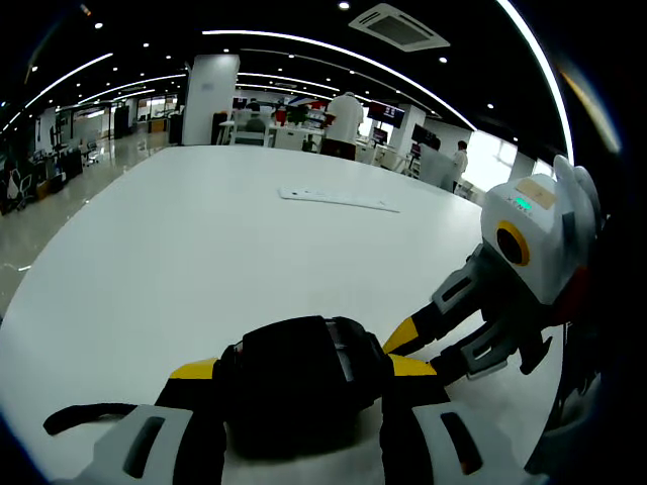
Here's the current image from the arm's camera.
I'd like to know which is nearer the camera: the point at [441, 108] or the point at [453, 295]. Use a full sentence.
Between the point at [441, 108] and the point at [453, 295], the lens is nearest to the point at [453, 295].
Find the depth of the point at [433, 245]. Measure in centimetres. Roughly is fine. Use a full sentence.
The estimated depth of the point at [433, 245] from the camera is 38 centimeters.
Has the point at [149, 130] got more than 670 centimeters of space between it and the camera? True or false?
false
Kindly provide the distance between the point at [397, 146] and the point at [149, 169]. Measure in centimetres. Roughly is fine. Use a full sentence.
A straight line from the point at [397, 146] to the point at [149, 169] would be 641 centimeters long.
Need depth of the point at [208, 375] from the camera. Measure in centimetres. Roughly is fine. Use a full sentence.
Seen from the camera, the point at [208, 375] lies at a depth of 7 centimeters.
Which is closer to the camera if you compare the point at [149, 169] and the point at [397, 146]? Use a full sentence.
Comparing the point at [149, 169] with the point at [397, 146], the nearer to the camera is the point at [149, 169].
